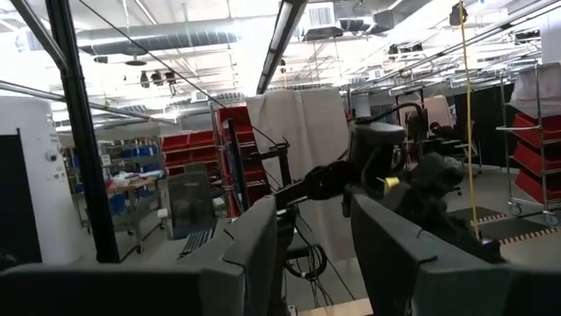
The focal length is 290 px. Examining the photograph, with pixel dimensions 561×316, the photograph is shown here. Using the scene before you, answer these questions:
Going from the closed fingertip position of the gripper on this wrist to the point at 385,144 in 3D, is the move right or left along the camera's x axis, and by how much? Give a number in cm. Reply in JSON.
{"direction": "right", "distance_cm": 12.4}

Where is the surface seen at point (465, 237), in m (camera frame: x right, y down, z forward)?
(0.183, 0.077, 0.285)

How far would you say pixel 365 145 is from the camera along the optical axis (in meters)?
0.387

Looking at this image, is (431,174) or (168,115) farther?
(168,115)

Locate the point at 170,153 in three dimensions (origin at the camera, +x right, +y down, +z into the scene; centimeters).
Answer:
(-208.8, -14.7, 518.3)

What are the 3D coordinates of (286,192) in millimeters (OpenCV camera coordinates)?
(3, 62, 565)

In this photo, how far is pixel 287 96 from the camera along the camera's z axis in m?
2.494

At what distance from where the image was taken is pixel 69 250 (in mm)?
3737

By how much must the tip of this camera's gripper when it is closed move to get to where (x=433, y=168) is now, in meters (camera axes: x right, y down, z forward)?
(0.182, -0.009, 0.255)

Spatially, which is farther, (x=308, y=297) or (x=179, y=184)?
(x=179, y=184)

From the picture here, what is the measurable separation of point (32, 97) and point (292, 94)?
338.9 cm

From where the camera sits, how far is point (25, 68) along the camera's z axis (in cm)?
330.9

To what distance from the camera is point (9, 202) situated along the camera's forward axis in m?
2.317

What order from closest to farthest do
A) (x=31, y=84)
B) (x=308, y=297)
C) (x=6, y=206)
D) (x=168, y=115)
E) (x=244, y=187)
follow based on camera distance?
(x=244, y=187) → (x=308, y=297) → (x=6, y=206) → (x=31, y=84) → (x=168, y=115)

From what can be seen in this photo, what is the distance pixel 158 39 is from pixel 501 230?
15.524 ft

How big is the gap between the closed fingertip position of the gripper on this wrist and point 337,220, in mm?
2637

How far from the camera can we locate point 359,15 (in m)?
3.965

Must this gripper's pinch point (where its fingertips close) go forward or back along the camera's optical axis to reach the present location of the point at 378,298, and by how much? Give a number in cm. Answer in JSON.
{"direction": "back", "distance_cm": 3.0}

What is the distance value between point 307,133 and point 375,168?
2.188m

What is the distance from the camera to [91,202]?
2.176 feet

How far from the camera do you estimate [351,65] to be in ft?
17.568

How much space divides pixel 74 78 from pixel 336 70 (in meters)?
5.151

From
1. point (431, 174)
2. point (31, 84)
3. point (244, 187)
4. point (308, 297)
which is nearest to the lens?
point (431, 174)

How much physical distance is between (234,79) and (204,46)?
123.3 cm

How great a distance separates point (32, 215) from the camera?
2504mm

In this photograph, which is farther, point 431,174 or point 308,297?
point 308,297

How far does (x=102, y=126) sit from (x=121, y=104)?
0.605 meters
